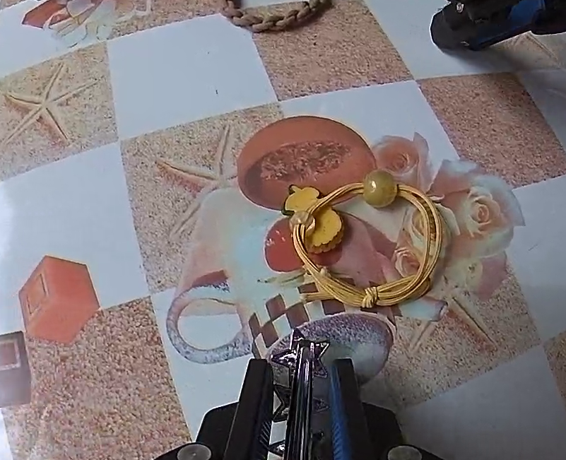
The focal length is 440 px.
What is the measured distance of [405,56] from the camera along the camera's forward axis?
0.634 feet

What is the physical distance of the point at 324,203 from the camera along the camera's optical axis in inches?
5.82

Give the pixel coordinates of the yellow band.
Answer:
(368, 244)

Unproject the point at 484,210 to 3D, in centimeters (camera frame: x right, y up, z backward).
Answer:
(8.2, 0.9, -16.4)

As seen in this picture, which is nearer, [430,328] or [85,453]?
[85,453]

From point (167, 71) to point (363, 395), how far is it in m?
0.152

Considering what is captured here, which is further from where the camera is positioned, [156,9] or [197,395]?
[156,9]

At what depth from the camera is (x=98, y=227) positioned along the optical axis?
0.148m

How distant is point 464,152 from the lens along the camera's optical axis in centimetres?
17.4

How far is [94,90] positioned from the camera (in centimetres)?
17.1

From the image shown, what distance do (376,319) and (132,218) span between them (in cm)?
9.3

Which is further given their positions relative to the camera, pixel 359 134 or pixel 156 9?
pixel 156 9

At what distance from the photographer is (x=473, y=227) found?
0.161 m

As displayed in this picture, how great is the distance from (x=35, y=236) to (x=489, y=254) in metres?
0.173

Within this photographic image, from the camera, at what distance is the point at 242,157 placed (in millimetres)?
163

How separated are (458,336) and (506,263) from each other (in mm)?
38

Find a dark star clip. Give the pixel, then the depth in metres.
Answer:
(297, 413), 0.108 metres

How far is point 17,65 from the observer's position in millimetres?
176

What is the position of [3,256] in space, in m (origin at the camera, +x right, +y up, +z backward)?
(-0.106, -0.008, -0.140)
